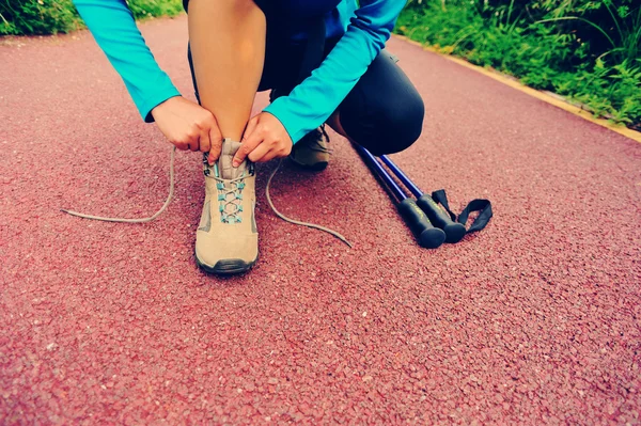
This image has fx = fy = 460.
What depth does the camera see the spot at (x=458, y=239) at?
81.0 cm
Quick check: how far is the trekking pole at (x=405, y=205) from the shoelace at (x=172, y=193)?
41.3 cm
Tell me how far into the scene the spot at (x=547, y=366) sits, measured from the camera.
61.7 cm
